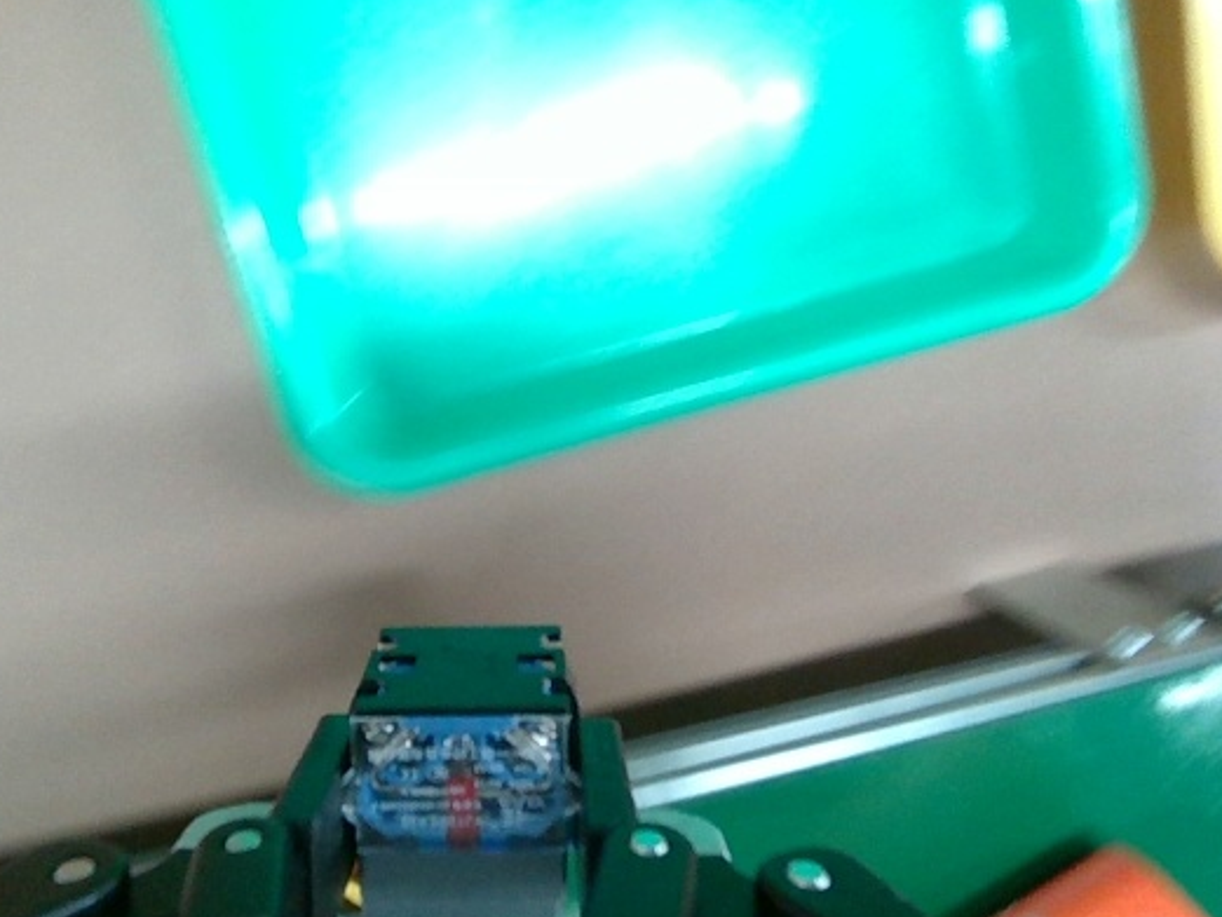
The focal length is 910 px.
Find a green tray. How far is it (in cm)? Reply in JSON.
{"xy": [582, 158], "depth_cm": 27.3}
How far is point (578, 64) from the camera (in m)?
0.268
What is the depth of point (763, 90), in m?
0.271
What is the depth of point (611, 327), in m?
0.281
